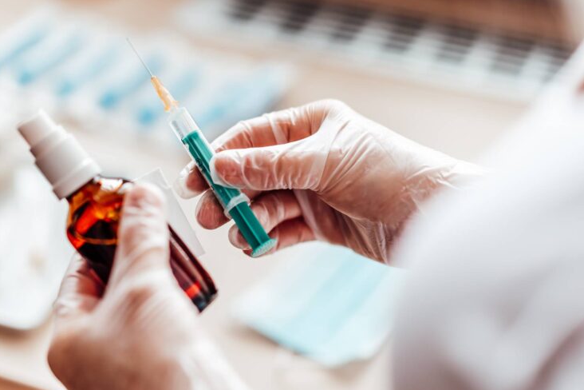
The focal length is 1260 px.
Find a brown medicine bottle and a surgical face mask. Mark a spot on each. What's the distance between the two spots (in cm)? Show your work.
Brown medicine bottle: at (100, 208), depth ~ 60.8 cm
Surgical face mask: at (324, 305), depth ~ 81.1 cm
Gap across the image ~ 13.9 cm
Depth gap = 81.1 - 60.8 = 20.3 cm
Straight-line distance = sqrt(gap across the image**2 + depth gap**2) = sqrt(13.9**2 + 20.3**2) = 24.6 cm
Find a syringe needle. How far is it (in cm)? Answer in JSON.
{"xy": [157, 84], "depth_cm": 64.0}
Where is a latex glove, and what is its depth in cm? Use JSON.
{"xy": [323, 177], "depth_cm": 67.9}
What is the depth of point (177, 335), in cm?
56.5
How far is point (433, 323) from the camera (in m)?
0.45
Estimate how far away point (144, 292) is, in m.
0.57
